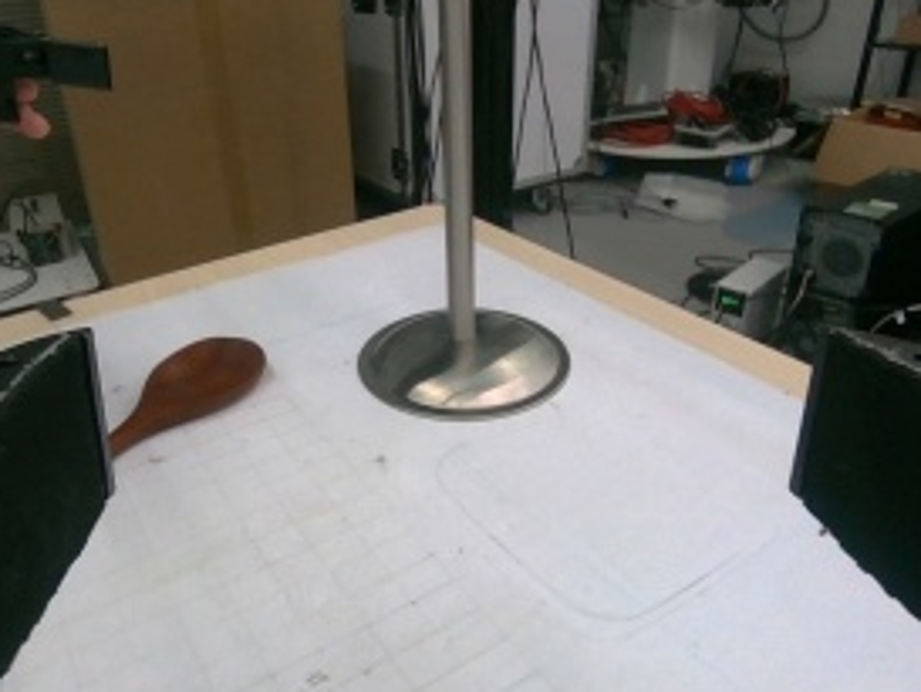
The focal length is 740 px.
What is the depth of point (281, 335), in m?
0.578
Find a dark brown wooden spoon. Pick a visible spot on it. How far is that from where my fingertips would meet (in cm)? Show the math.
Where the fingertips would meet: at (428, 369), depth ≈ 11.2 cm
Dark brown wooden spoon: at (204, 376), depth ≈ 50.9 cm
Ahead = object depth - fingertip depth = 50.9 - 11.2 = 39.7 cm
Right of the fingertips ≈ -12.4 cm
Down from the fingertips ≈ 2.8 cm
Distance = √(ahead² + right² + down²) = √(39.7² + (-12.4)² + 2.8²) = 41.7 cm
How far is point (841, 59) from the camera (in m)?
2.981
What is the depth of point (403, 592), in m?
0.341
